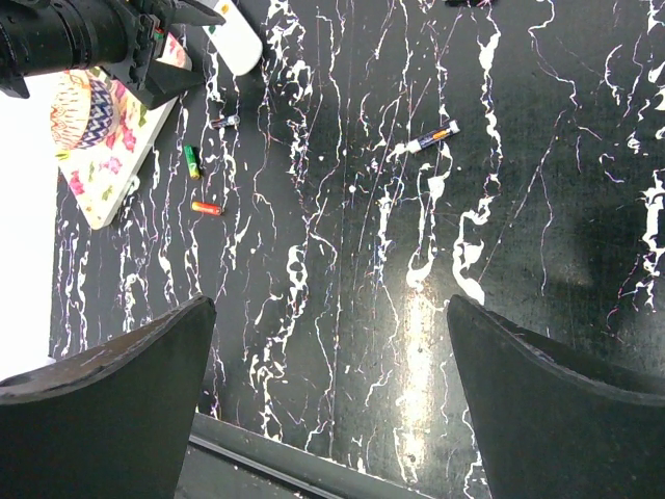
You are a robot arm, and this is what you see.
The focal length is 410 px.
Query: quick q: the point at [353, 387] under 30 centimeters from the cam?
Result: no
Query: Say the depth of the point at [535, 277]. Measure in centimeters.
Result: 29.2 centimeters
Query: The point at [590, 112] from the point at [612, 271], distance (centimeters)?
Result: 11.0 centimeters
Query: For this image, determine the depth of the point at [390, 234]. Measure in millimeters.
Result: 356 millimeters
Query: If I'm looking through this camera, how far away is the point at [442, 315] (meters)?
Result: 0.329 meters
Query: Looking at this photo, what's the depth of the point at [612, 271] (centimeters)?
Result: 26.7 centimeters
